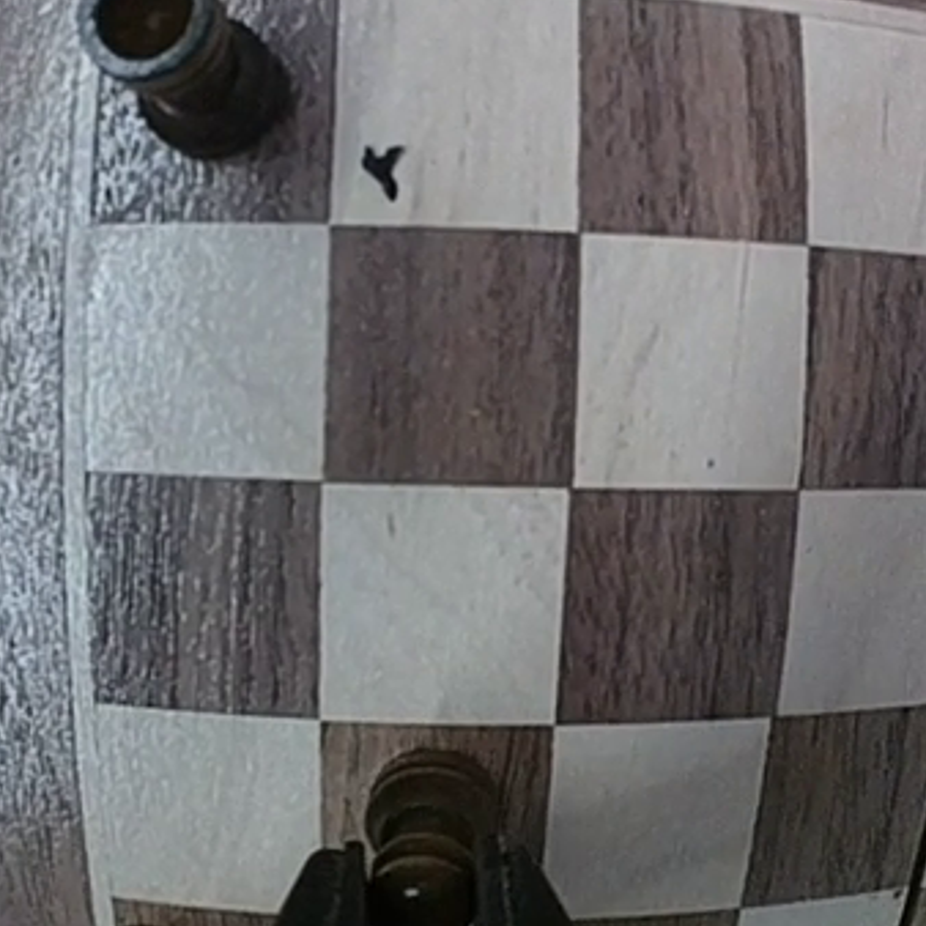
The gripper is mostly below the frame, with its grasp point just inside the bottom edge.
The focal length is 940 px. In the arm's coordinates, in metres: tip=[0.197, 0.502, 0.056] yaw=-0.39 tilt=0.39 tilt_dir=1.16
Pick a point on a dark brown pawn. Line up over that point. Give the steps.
Dark brown pawn: at (434, 801)
Going straight down, the gripper lands at: (414, 802)
Error right in the picture ≈ 0.002 m
Error up in the picture ≈ 0.006 m
Picture right, in the arm's axes = (cos(yaw), sin(yaw)) = (cos(-0.39), sin(-0.39)) = (0.925, -0.380)
Picture up, in the arm's axes = (-sin(yaw), cos(yaw)) = (0.380, 0.925)
Move = error right × picture right + error up × picture up = 0.002 × (0.925, -0.380) + 0.006 × (0.380, 0.925) = (0.004, 0.005) m
Target = tip + move = (0.197, 0.502) + (0.004, 0.005) = (0.201, 0.507) m
Length of the move = √(0.004² + 0.005²) = 0.006 m
Lined up already (within 0.02 m)? 0.006 < 0.02, so yes
